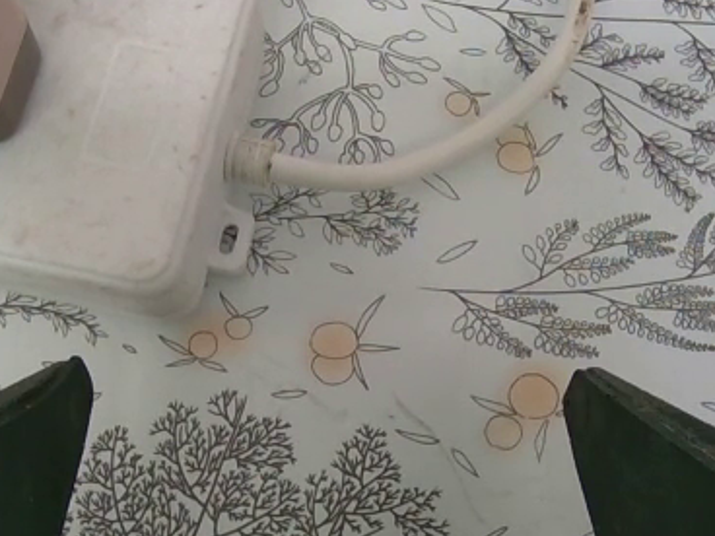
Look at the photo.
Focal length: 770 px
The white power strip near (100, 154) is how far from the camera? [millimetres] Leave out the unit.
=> 158
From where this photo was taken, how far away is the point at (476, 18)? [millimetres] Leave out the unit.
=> 208
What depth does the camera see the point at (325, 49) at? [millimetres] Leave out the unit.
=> 202
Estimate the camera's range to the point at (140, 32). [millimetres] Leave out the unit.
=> 166
